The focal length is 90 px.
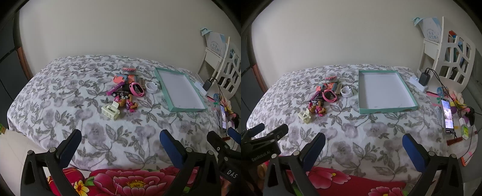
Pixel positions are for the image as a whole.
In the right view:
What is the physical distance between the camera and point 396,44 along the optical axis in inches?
20.28

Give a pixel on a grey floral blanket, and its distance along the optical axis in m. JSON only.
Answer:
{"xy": [361, 130], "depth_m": 0.289}

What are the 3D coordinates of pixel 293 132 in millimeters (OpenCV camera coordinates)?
(-269, 100, 270)

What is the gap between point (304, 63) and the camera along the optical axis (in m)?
0.651

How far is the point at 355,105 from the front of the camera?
0.364 m

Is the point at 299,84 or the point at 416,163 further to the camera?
the point at 299,84

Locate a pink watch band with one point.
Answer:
(330,96)

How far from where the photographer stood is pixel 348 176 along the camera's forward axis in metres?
0.150

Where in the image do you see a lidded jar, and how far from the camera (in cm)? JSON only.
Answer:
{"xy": [331, 79], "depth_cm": 43.3}

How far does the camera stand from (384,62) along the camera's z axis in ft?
2.063

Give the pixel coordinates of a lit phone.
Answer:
[447, 115]

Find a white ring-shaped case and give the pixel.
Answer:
[346, 92]

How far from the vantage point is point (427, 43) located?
1.341ft

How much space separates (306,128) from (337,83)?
288 mm

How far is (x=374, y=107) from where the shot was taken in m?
0.348

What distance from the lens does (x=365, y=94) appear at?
400mm

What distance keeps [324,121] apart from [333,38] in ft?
1.934

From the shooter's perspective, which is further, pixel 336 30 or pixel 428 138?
pixel 336 30

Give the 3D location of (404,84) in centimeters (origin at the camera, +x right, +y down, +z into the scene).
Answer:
(20.3, -10.7, 42.2)

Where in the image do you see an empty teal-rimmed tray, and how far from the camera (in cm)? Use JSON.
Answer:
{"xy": [388, 111], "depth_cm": 32.3}

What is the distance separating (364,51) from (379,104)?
1.484 feet

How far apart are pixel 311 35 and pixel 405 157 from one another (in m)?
0.912

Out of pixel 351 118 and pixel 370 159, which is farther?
pixel 351 118
